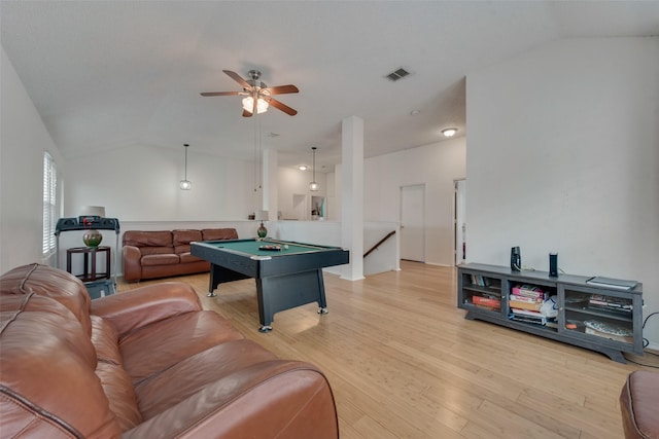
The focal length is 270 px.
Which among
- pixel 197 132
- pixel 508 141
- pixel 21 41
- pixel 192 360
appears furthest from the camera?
pixel 197 132

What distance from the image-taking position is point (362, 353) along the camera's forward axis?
2.26 meters

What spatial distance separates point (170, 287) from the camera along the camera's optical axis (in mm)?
1943

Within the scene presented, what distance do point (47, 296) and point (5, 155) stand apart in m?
1.78

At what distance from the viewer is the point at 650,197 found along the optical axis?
2.37 metres

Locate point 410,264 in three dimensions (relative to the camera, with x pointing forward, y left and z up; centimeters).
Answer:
(648, -193, -108)

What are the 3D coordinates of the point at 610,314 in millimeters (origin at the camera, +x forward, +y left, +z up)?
(2260, -2335, -788)

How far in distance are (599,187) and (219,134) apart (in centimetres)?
606

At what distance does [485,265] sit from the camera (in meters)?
3.12

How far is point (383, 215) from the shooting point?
7578 millimetres

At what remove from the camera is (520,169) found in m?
3.05

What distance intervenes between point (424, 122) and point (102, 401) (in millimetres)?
5491

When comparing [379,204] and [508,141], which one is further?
[379,204]

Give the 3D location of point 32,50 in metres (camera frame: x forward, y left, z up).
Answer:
(2.07, 2.27, 1.29)

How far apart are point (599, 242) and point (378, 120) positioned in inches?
140

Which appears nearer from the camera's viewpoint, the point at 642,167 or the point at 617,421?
the point at 617,421

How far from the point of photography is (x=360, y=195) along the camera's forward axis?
4.94 m

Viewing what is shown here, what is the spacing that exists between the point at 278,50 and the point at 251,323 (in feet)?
9.63

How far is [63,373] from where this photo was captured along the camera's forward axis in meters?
0.56

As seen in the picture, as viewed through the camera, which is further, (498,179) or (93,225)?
(93,225)

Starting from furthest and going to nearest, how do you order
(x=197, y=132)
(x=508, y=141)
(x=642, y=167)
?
(x=197, y=132) > (x=508, y=141) > (x=642, y=167)

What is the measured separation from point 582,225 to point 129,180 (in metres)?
8.36

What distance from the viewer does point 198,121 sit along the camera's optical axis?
505 cm
